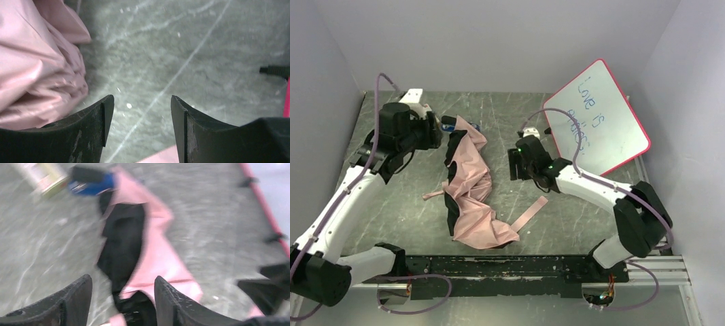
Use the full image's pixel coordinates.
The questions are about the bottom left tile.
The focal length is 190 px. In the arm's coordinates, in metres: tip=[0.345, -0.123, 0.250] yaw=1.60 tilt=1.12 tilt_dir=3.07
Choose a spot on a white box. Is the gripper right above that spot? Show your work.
White box: at (35, 168)
Spot straight below the gripper: (103, 290)
Offset right in the picture ≈ -0.141 m
Offset up in the picture ≈ 0.224 m
Picture right, in the arm's axes = (cos(yaw), sin(yaw)) = (cos(1.60), sin(1.60)) = (-0.029, 1.000)
Picture up, in the arm's axes = (-sin(yaw), cos(yaw)) = (-1.000, -0.029)
Move = offset right · picture right + offset up · picture up = -0.141 · (-0.029, 1.000) + 0.224 · (-1.000, -0.029) = (-0.220, -0.147) m
Goal = tip + move = (0.345, -0.123) + (-0.220, -0.147) = (0.125, -0.270) m
Length of the move = √((-0.220)² + (-0.147)²) = 0.265 m
Lined up (within 0.02 m)? 0.265 ≥ 0.02, so no
